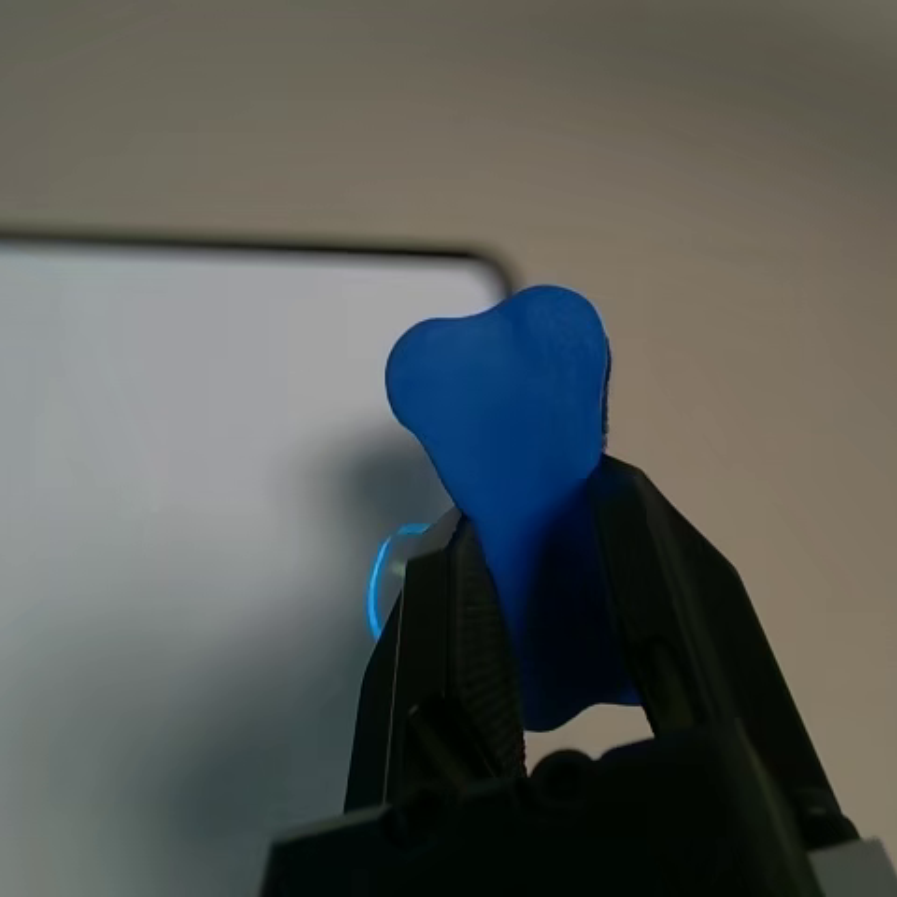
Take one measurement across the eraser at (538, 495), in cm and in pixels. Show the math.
Real size ≈ 7.6 cm
Edges: (480, 315), (604, 701)
Size in the image = sqrt((604 - 480)^2 + (701 - 315)^2) = 405 px
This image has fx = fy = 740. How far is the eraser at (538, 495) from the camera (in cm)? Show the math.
Distance = focal length * real size / size in the image = 740 * 7.6 / 405 = 13.9 cm
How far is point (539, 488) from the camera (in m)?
0.135
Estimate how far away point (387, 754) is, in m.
0.089
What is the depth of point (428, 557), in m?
0.120
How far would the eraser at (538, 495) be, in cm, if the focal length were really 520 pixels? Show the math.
Distance = focal length * real size / size in the image = 520 * 7.6 / 405 = 9.8 cm
